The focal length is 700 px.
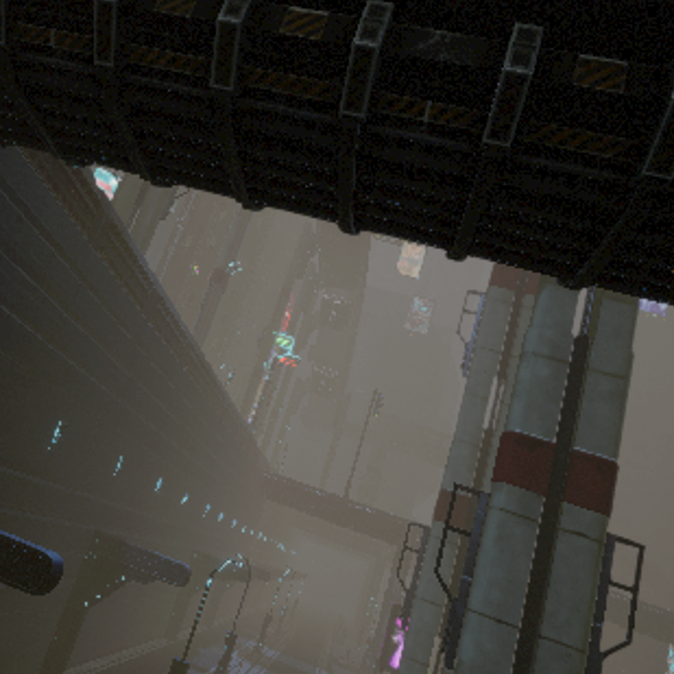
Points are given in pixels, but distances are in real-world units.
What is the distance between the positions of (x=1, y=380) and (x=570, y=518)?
41.4 ft

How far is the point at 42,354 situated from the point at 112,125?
10.4 meters

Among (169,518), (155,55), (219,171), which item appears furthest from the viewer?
(169,518)

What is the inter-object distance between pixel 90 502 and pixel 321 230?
5409cm

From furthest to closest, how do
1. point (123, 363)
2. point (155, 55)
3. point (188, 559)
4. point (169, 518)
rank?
point (188, 559) > point (169, 518) > point (123, 363) > point (155, 55)

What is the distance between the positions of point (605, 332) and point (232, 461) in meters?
32.6

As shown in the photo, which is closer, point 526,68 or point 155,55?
point 526,68

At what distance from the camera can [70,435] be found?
20239 mm

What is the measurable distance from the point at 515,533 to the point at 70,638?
52.6 ft

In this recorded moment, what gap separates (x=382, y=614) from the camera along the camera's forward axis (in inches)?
2245

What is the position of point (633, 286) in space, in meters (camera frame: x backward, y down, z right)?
(-8.19, -0.60, 3.15)

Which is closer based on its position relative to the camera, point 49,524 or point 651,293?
point 651,293

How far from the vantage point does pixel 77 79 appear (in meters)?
7.15

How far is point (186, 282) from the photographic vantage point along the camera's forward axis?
55577 mm

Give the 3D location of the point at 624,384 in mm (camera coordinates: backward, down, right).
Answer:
(-15874, 898, 5853)

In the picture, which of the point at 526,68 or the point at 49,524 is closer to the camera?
the point at 526,68

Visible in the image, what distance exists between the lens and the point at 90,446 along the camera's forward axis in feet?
72.1

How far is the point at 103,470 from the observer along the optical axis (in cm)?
2375

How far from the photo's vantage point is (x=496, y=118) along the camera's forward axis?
6357mm

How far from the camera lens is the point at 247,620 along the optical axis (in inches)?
2596

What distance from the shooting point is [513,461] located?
50.3ft

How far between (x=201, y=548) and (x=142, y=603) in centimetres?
1049

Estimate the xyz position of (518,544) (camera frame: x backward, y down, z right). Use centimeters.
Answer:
(-1487, 398, 340)
